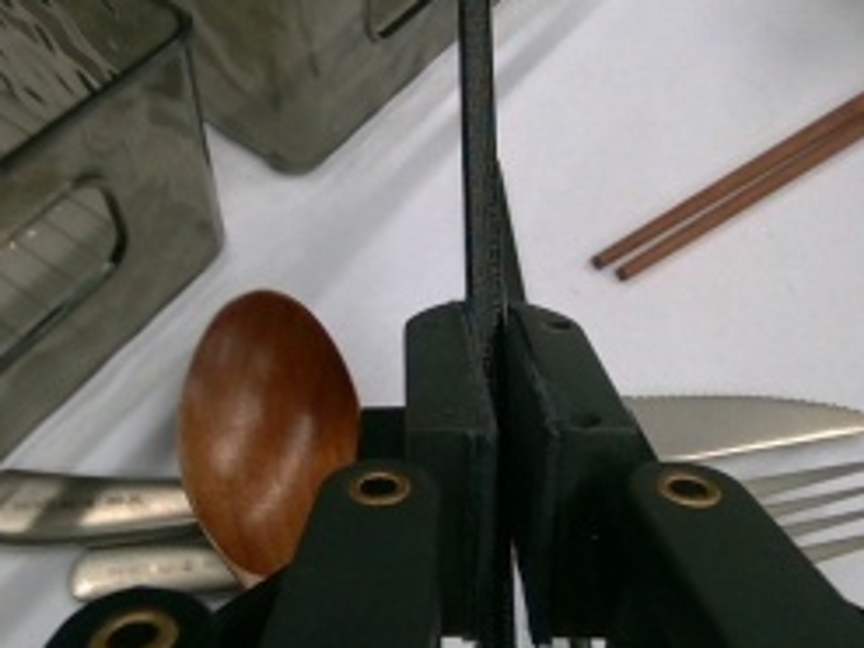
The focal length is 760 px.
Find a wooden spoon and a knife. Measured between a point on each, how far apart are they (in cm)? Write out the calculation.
Wooden spoon: at (267, 408), depth ≈ 18.0 cm
Knife: at (36, 506), depth ≈ 17.5 cm
Gap across the image ≈ 5.7 cm
Depth gap = 18.0 - 17.5 = 0.5 cm
Straight-line distance = sqrt(gap across the image^2 + depth gap^2) = sqrt(5.7^2 + 0.5^2) = 5.7 cm
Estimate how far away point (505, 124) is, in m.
0.261
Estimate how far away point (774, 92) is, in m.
0.283
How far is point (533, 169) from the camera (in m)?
0.251
